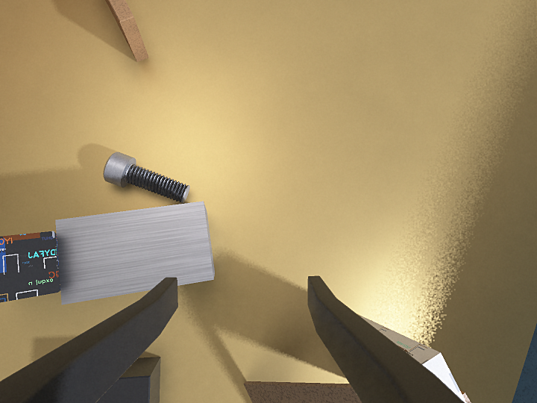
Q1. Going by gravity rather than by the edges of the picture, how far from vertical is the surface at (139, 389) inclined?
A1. about 90 degrees

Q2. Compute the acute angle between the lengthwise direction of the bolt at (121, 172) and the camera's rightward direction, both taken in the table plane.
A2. about 20 degrees

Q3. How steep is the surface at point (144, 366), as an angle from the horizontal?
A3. about 90 degrees

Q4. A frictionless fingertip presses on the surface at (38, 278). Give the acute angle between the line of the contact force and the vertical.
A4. about 19 degrees

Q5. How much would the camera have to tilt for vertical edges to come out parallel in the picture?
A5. about 78 degrees

